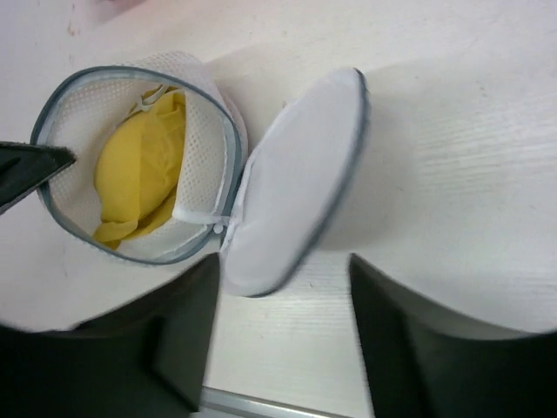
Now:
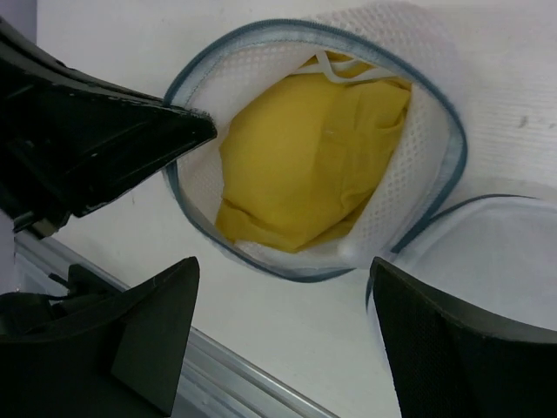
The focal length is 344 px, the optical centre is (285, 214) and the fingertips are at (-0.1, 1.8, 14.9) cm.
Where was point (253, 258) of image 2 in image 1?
[127, 255]
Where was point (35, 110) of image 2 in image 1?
out of view
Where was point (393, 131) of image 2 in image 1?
[172, 115]
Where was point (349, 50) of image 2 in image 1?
[132, 77]
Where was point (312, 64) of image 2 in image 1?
[135, 108]
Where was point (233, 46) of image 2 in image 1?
[65, 94]
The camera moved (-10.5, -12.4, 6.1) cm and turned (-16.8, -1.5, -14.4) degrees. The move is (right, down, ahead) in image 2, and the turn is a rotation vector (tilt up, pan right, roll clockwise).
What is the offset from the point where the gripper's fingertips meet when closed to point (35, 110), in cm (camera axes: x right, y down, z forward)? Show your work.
Same point in image 1: out of view, so can't triangulate
Depth by eye ≈ 15.7 cm
Right of the camera ≈ -11.6 cm
Down from the camera ≈ -4.8 cm
From the fingertips = (right, down, depth) − fingertips = (-11.6, -4.8, 15.7) − (-0.1, 1.8, 14.9) = (-11.5, -6.6, 0.8) cm
If I closed now, would that point be between the fingertips? no
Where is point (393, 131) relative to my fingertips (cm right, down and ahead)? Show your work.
Same point in image 1: (172, 115)
Lens distortion: small
Corrected for the turn = (172, 115) rotated by (16.8, 1.5, 14.4) degrees = (211, -35)
Parallax in x = 211 − 393 = -182 px
Pixels from centre = 211 − 285 = -74 px
Depth = (focal length × move right − pixels from centre × move ahead) / parallax = (344 × (-10.5) − (-74) × 6.1) / (-182) = (-3612 − (-451.4)) / (-182) = -3160.6 / (-182) = 17.4 cm
Right of the camera = (x − centre x) × depth / focal length = (393 − 285) × 17.4 / 344 = 5.5 cm
Down from the camera = (y − centre y) × depth / focal length = (131 − 214) × 17.4 / 344 = -4.2 cm
From the fingertips = (right, down, depth) − fingertips = (5.5, -4.2, 17.4) − (-0.1, 1.8, 14.9) = (5.6, -6.0, 2.5) cm
If I closed now, would that point be between the fingertips? no
